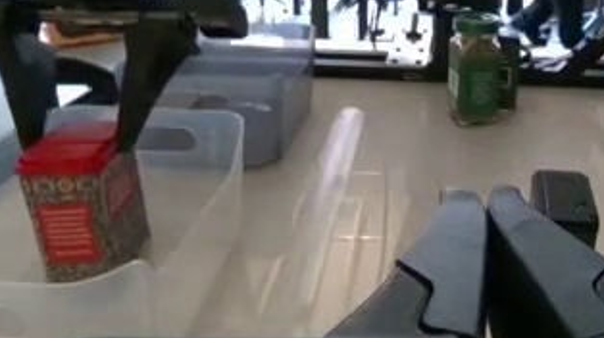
| the surface at 453,298 / the surface at 124,120 distance | 342 mm. |
| the surface at 426,144 distance from viewpoint | 554 mm. |
| farther item, the surface at 131,31 vs the surface at 453,298 | The surface at 131,31. |
| depth of the surface at 212,18 | 367 mm. |
| Distance (the surface at 212,18, the surface at 152,79) | 49 mm. |
